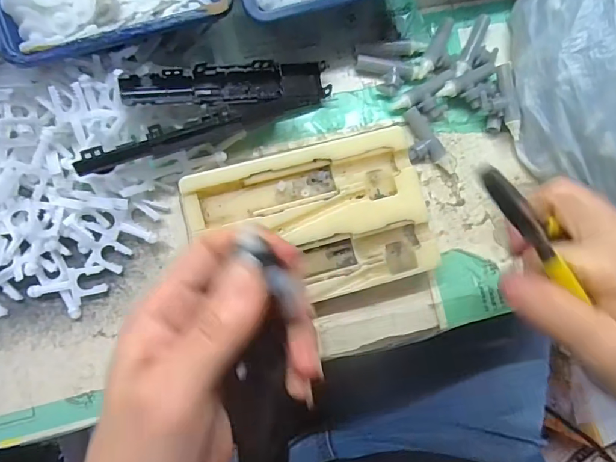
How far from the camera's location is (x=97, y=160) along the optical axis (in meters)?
0.233

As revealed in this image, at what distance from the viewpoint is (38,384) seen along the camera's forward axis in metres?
0.255

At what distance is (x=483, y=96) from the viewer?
0.963ft

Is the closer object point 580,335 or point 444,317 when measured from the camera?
point 580,335

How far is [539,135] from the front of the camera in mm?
293

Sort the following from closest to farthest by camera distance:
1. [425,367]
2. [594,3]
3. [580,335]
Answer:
[580,335] < [594,3] < [425,367]

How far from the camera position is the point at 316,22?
297 millimetres

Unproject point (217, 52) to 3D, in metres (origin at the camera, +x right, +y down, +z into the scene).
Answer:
(-0.055, -0.108, 0.273)

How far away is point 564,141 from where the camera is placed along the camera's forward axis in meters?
0.285

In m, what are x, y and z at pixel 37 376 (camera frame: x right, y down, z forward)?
(-0.154, 0.083, 0.256)

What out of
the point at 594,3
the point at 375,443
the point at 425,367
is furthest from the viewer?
the point at 425,367

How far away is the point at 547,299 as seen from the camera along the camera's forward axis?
0.606 feet

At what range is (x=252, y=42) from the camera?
28.9cm

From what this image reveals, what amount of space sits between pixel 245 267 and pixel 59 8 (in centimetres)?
18.5

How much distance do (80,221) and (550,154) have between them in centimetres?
29.1

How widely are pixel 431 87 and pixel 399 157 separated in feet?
0.177

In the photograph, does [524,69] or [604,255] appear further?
[524,69]

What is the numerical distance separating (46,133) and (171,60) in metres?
0.086

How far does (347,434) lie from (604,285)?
27.1 cm

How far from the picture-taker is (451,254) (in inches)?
11.64

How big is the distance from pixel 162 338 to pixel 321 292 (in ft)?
0.392

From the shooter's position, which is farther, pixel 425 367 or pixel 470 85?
pixel 425 367

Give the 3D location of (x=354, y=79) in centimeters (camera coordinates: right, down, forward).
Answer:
(3.0, -9.9, 29.6)
